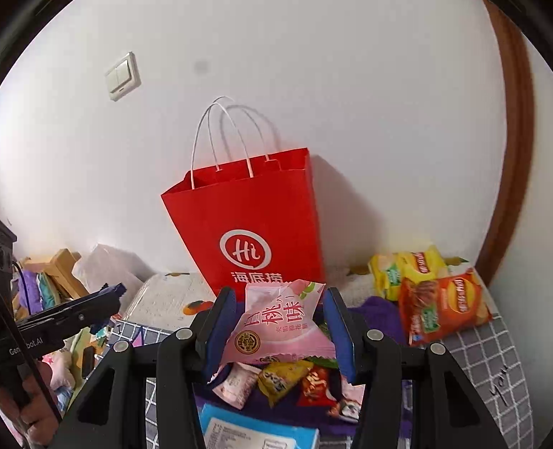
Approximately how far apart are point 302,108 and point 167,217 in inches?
14.72

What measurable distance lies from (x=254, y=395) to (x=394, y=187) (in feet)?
1.42

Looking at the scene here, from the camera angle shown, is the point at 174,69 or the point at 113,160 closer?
the point at 174,69

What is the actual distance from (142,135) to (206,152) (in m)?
0.15

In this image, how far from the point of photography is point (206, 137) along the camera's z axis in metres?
0.36

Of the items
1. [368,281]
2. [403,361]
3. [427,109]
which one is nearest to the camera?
[403,361]

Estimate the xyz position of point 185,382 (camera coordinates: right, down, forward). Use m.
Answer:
(-0.028, 0.048, 0.051)

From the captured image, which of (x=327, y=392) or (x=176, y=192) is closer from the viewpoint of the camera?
(x=327, y=392)

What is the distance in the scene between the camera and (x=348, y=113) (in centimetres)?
31.1

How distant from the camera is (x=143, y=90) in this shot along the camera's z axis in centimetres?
30.9

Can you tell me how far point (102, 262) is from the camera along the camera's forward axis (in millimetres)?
466

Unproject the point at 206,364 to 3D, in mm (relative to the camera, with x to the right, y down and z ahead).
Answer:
(-25, 49, 63)

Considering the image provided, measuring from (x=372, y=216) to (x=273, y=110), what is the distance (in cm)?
27.1

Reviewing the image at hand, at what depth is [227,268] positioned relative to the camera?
37.9 centimetres

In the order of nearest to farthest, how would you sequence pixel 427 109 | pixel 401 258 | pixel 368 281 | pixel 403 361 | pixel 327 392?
pixel 403 361
pixel 327 392
pixel 427 109
pixel 401 258
pixel 368 281

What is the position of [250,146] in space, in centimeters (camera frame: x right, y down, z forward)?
(-4.5, -13.6, 36.3)

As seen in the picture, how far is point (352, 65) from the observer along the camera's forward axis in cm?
26.4

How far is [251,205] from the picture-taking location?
0.29 m

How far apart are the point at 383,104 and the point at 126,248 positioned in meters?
0.74

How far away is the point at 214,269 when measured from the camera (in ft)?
1.27

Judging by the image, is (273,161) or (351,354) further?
(273,161)

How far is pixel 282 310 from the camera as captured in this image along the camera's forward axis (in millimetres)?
100

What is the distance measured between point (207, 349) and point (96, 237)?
2.515 ft
